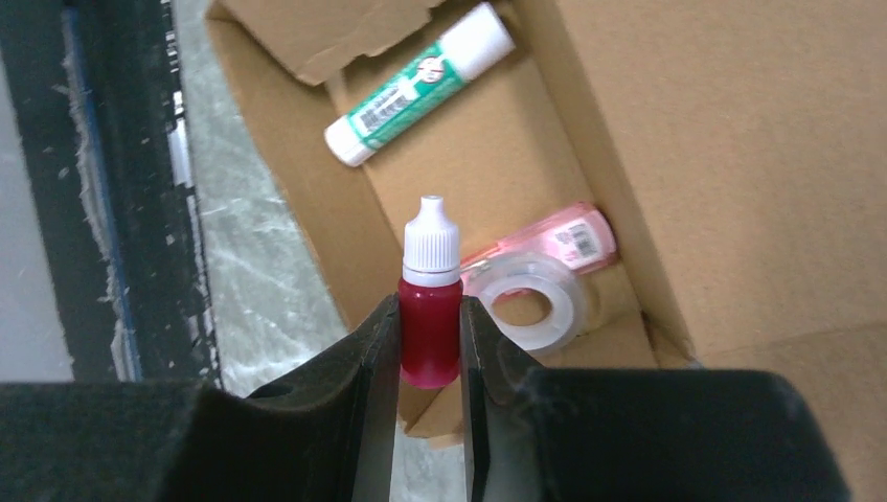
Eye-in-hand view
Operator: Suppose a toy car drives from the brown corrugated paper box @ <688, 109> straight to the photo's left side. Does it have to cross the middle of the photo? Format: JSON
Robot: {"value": "yes"}
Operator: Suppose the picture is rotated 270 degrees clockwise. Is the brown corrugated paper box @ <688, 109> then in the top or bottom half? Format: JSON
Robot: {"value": "top"}
